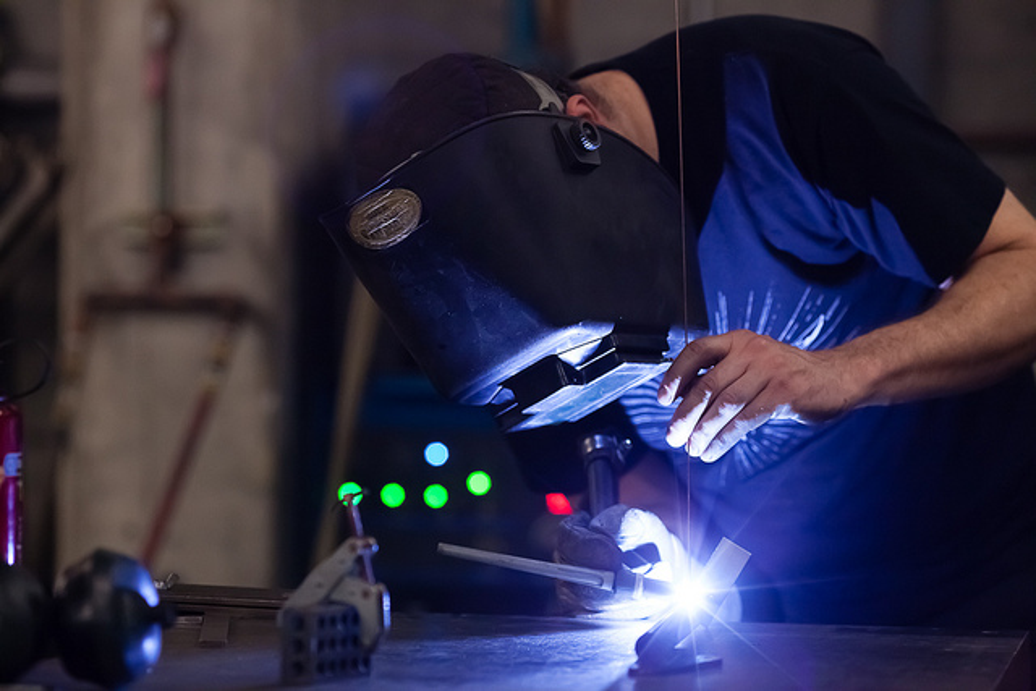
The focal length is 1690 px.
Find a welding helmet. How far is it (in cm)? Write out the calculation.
Position in the image: (528, 264)
Endpoints: (327, 216), (703, 316)
Size in the image = √((703 - 327)² + (316 - 216)²) = 389 px
Real size ≈ 31.6 cm
Depth = focal length × real size / size in the image = 1690 × 31.6 / 389 = 137.3 cm
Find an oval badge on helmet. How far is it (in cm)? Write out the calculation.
Position in the image: (386, 219)
Endpoints: (352, 235), (420, 201)
Size in the image = √((420 - 352)² + (235 - 201)²) = 76 px
Real size ≈ 6.1 cm
Depth = focal length × real size / size in the image = 1690 × 6.1 / 76 = 135.6 cm
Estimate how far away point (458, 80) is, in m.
1.445
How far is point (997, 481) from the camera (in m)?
1.682
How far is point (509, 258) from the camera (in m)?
1.343
